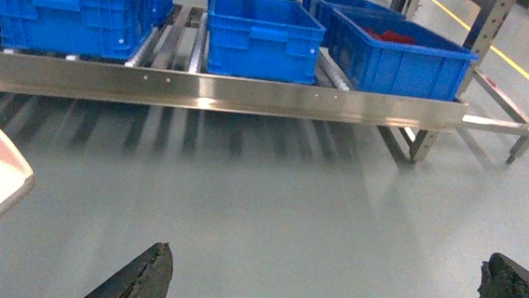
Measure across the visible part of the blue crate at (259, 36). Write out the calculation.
Physical size ≈ 29.5 cm
Edge pixels: (210, 30), (320, 45)
Size in the image = √((320 - 210)² + (45 - 30)²) = 111 px
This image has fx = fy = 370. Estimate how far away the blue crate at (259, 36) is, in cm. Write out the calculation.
Distance from the camera = focal length · physical size / size in the image = 370 · 29.5 / 111 = 98.3 cm
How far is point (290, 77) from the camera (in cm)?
106.9
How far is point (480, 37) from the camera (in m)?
1.158
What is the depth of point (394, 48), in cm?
103.7
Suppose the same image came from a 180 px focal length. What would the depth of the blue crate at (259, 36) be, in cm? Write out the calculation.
Distance from the camera = focal length · physical size / size in the image = 180 · 29.5 / 111 = 47.8 cm
